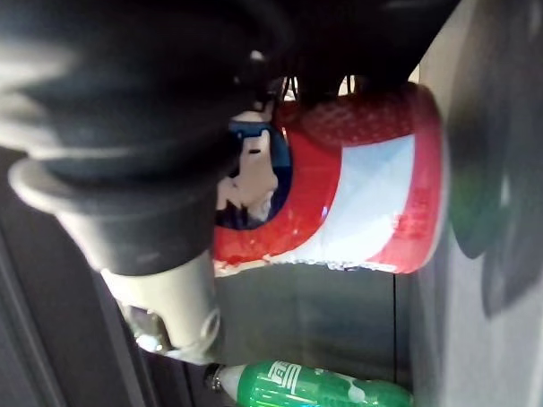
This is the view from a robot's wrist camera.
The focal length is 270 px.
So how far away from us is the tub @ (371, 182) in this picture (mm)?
about 86 mm
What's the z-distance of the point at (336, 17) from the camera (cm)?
about 6.5 cm
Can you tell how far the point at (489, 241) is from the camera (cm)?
about 7.6 cm
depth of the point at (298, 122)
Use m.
about 0.089 m
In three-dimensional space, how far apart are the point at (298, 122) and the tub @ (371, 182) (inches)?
about 1.2 in
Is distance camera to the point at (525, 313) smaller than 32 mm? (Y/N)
N
